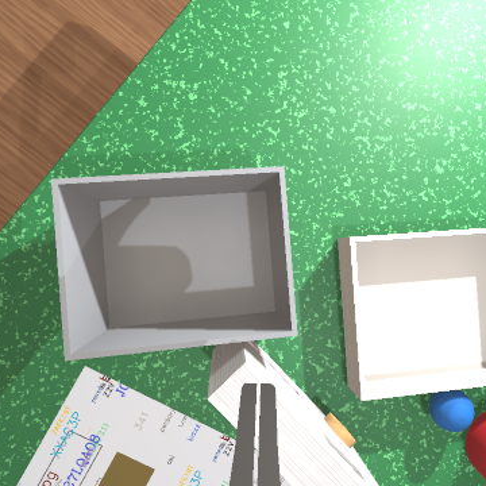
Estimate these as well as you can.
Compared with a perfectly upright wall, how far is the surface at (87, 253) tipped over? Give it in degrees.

0

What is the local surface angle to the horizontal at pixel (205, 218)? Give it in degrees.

0

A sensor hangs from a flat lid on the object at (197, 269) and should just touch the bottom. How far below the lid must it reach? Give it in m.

0.094

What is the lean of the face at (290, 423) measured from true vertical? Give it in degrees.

90

